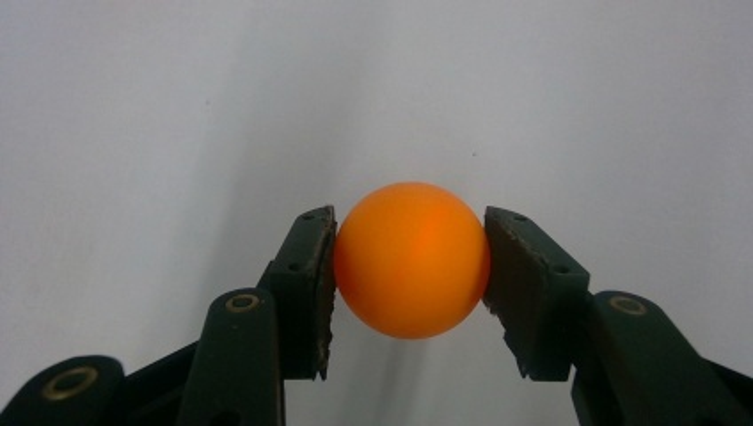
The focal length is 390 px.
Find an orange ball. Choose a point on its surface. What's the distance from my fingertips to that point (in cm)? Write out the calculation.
Where the fingertips would meet: pixel (409, 238), depth ≈ 11.4 cm
Orange ball: pixel (411, 247), depth ≈ 7.7 cm
Ahead = object depth − fingertip depth = 7.7 − 11.4 = -3.7 cm
Right of the fingertips ≈ -0.3 cm
Down from the fingertips ≈ -0.1 cm
Straight-line distance = √(ahead² + right² + down²) = √((-3.7)² + (-0.3)² + (-0.1)²) = 3.7 cm
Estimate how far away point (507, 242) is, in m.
0.081
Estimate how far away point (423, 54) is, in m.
0.178
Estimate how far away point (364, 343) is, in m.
0.162
